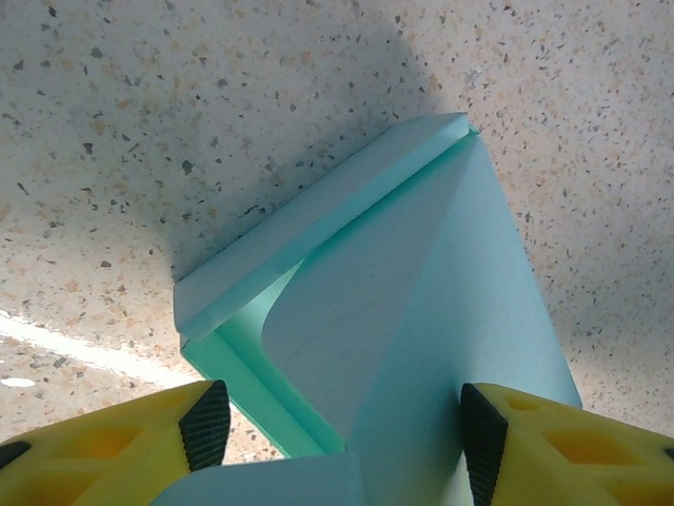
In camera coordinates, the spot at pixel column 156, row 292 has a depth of 5.4 inches.
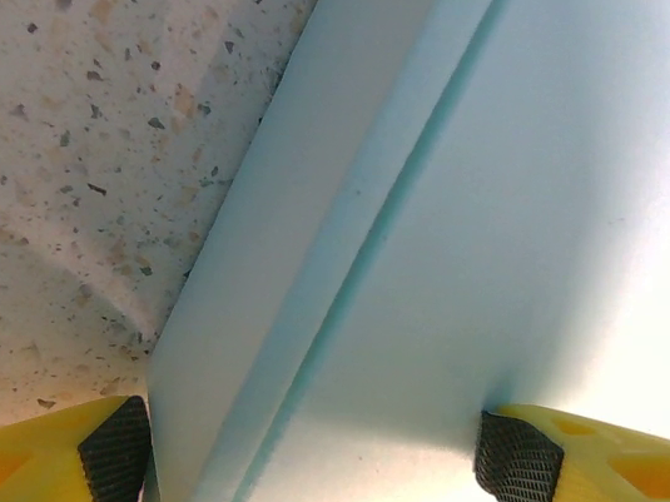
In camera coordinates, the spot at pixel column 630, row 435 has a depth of 3.0 inches.
